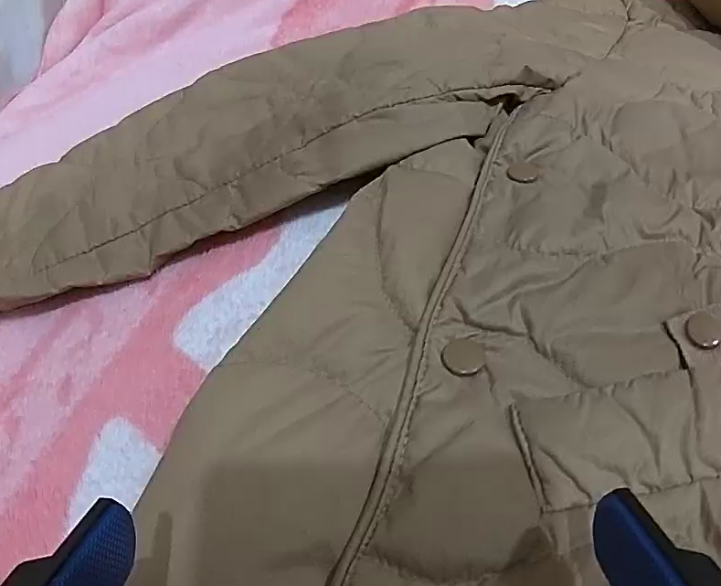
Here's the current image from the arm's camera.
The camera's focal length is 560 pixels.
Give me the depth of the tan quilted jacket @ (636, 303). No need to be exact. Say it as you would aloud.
sixteen centimetres

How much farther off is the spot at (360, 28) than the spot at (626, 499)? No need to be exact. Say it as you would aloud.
twenty-three centimetres

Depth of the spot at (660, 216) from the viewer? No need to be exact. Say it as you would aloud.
nineteen centimetres

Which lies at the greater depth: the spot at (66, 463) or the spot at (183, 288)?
the spot at (183, 288)

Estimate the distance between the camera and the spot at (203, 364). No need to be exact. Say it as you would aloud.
nineteen centimetres

